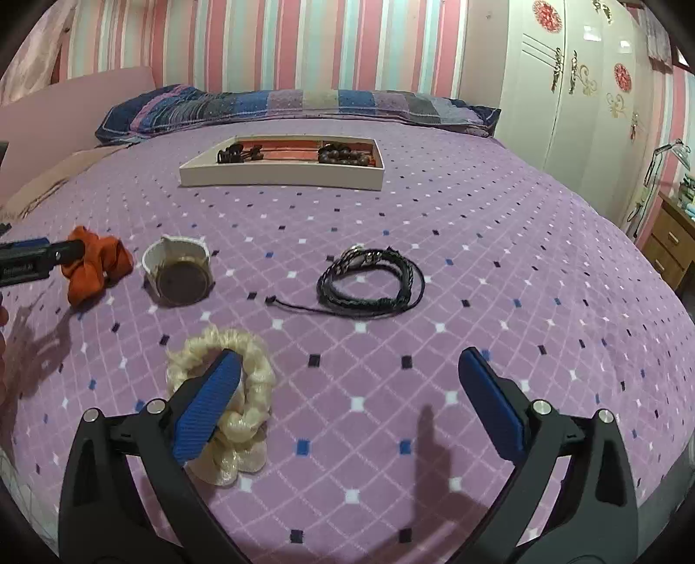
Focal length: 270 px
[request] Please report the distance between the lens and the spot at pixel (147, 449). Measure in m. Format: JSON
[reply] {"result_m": 0.043}
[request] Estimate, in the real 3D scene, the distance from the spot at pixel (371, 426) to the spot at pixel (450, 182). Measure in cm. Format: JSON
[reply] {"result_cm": 43.6}
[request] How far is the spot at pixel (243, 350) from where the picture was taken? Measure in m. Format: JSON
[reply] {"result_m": 0.121}
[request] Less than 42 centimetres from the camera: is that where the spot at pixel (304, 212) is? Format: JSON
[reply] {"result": true}
